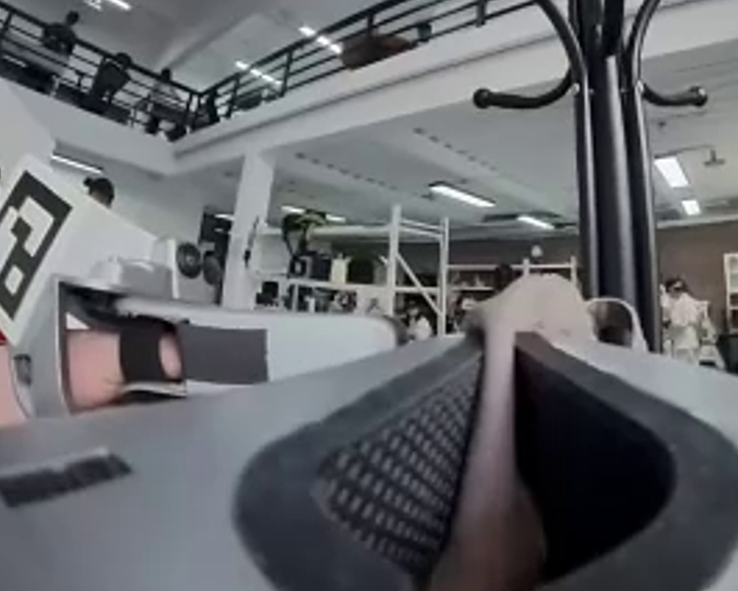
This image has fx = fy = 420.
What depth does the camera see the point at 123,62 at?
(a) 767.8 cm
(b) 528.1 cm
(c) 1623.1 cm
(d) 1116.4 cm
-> (b) 528.1 cm
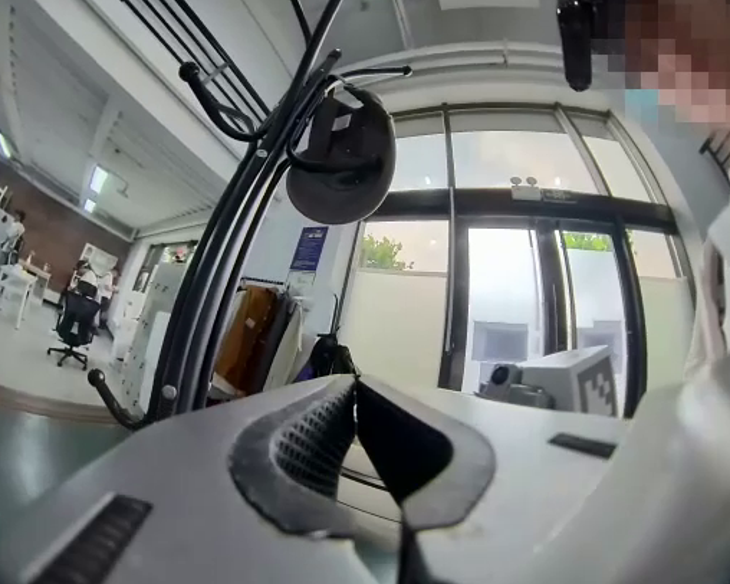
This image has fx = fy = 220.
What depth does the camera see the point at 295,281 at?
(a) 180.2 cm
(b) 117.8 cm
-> (a) 180.2 cm
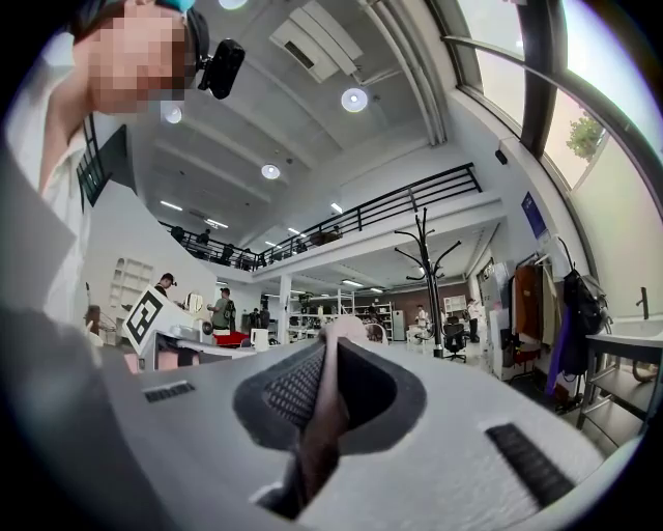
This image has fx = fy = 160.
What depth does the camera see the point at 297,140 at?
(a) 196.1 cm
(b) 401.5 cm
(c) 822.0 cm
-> (b) 401.5 cm
